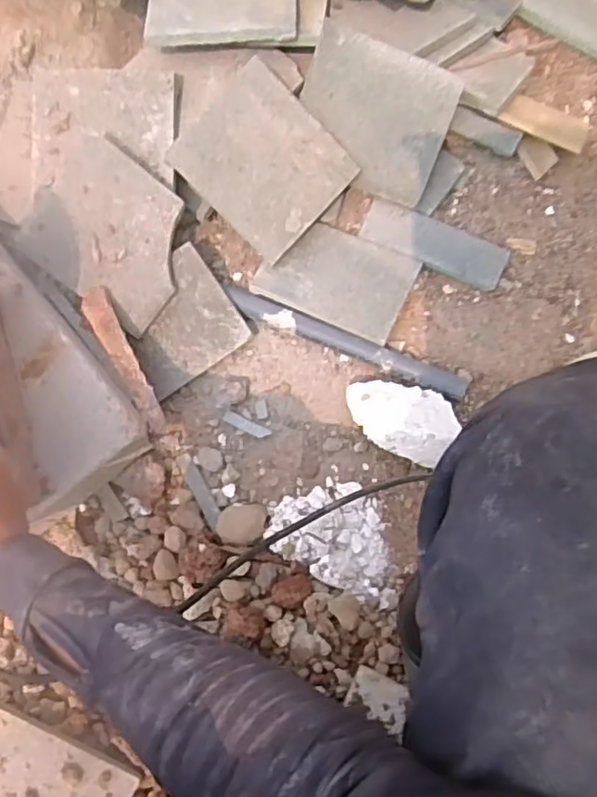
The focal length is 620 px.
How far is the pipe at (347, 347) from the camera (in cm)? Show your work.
Edges: (228, 296), (466, 392)
Physical span ≈ 26.2 cm
Span in pixels = √((466 - 228)² + (392 - 296)²) = 257 px
Depth = focal length × physical span / span in pixels = 620 × 26.2 / 257 = 63.2 cm
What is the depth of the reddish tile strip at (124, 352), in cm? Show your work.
Edges: (88, 290), (157, 436)
Physical span ≈ 15.5 cm
Span in pixels = √((157 - 88)² + (436 - 290)²) = 161 px
Depth = focal length × physical span / span in pixels = 620 × 15.5 / 161 = 59.7 cm
